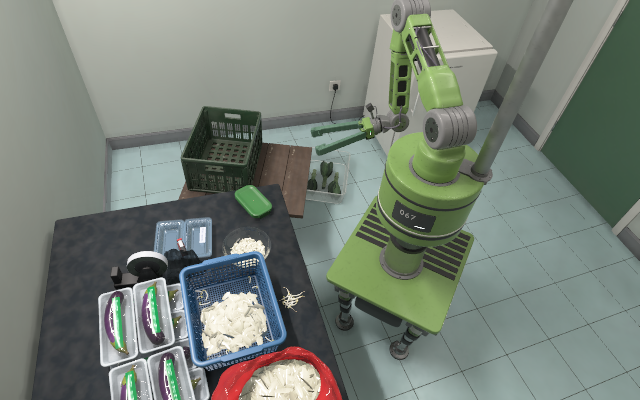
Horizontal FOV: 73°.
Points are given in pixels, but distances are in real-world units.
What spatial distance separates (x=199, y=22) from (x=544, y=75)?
2449 millimetres

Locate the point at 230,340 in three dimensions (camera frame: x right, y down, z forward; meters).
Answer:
(-0.286, 0.449, 1.374)

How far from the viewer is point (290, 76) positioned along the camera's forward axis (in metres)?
3.027

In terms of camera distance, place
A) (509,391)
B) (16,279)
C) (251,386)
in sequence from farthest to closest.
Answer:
(509,391) → (16,279) → (251,386)

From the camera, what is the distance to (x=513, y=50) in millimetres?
3423

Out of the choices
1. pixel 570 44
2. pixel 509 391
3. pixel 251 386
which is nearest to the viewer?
pixel 251 386

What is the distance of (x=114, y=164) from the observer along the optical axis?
2938mm

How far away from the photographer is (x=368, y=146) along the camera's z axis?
127.67 inches

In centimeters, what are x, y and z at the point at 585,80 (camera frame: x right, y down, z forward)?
(175.6, -79.0, 284.7)

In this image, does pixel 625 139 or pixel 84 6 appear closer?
pixel 84 6

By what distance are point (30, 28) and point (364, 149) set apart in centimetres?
211.6

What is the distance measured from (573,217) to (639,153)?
0.548m

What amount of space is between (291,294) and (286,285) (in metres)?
0.047

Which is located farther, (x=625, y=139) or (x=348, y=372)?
(x=625, y=139)

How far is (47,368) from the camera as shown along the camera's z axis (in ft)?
4.265

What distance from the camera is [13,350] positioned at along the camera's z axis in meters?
1.253

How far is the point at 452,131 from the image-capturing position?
1275 millimetres

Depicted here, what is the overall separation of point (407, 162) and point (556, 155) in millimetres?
2253

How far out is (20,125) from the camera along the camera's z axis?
158.2 cm

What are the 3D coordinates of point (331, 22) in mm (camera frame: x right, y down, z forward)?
(75, -1162, 2818)

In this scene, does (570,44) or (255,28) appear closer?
(255,28)

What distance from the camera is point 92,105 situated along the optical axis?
2.744m

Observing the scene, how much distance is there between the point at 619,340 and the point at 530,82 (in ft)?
6.142
